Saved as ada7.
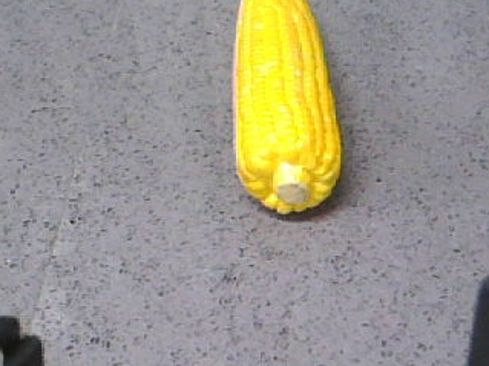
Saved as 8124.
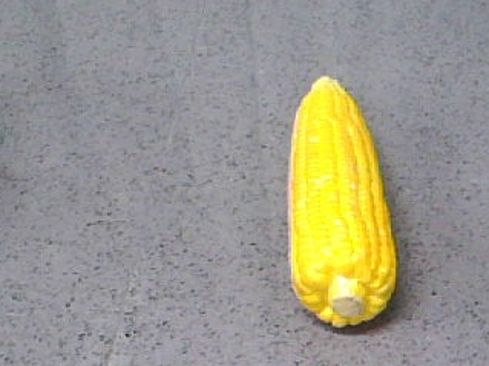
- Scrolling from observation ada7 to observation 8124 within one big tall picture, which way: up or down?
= up
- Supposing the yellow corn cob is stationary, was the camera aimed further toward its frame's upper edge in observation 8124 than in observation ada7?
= yes
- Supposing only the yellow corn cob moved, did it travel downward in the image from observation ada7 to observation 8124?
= yes
